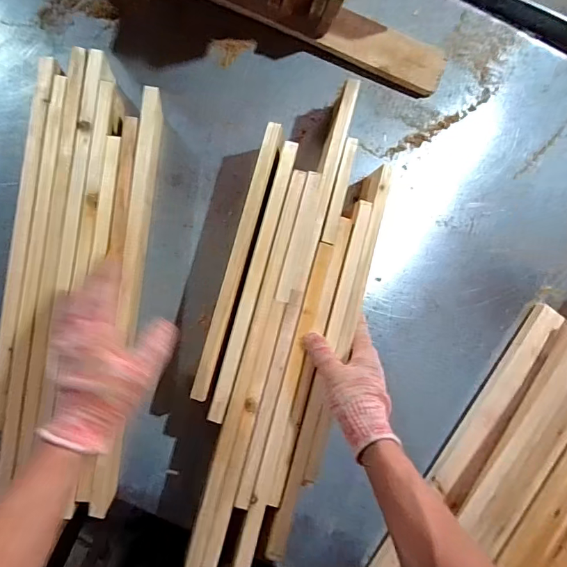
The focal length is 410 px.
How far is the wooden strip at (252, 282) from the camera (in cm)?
54.6
